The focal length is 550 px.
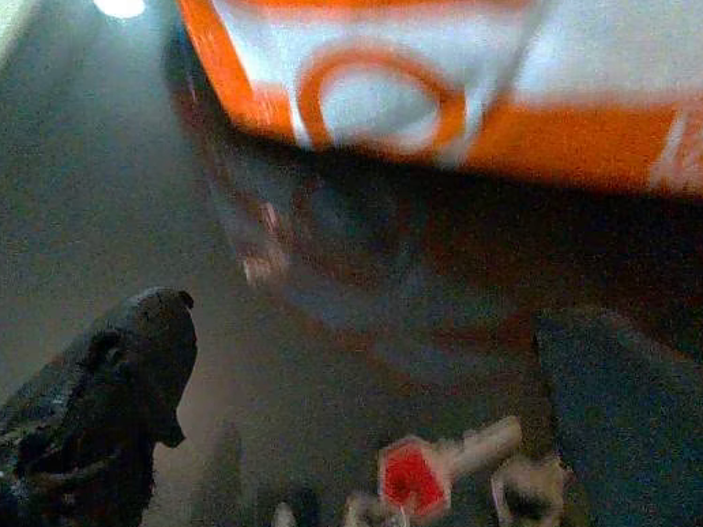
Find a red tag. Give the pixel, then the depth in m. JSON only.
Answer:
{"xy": [413, 477], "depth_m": 0.177}

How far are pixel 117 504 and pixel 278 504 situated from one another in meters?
0.111

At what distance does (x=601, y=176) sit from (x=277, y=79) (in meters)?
0.112

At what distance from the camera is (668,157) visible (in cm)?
17.5

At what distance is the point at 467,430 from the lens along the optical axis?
0.185 meters

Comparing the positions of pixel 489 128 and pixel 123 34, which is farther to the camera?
pixel 123 34

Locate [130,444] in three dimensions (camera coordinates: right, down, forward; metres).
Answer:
(-0.029, 0.024, 0.072)

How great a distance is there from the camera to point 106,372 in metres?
0.071

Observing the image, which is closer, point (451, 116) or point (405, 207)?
point (451, 116)

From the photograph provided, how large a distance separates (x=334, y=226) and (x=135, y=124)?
0.314 ft

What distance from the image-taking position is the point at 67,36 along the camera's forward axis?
245 mm

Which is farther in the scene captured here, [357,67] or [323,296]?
[323,296]

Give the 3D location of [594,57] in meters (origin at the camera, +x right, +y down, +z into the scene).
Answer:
(0.064, -0.054, 0.149)

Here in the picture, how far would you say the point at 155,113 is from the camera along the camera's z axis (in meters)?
0.231

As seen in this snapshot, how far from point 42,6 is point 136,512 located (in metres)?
0.264

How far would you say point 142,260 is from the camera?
0.661 ft

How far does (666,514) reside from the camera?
0.227 ft

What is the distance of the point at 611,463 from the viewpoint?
80 millimetres
